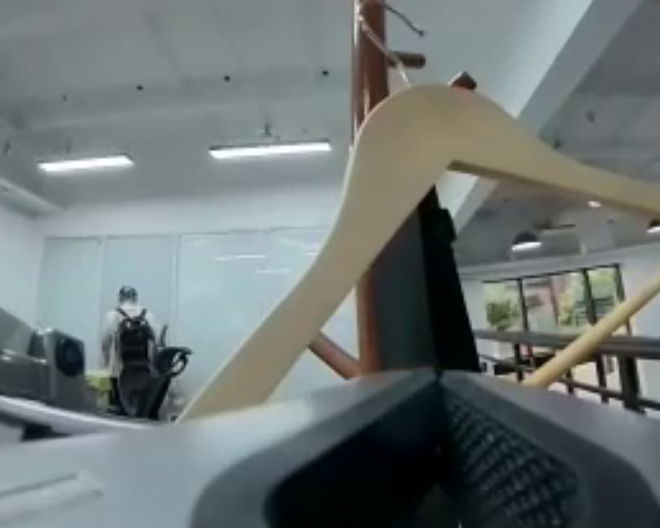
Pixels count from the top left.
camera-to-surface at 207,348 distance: 473 cm
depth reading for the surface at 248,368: 14 cm
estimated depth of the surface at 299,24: 305 cm
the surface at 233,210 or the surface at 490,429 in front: the surface at 490,429
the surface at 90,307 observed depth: 498 cm
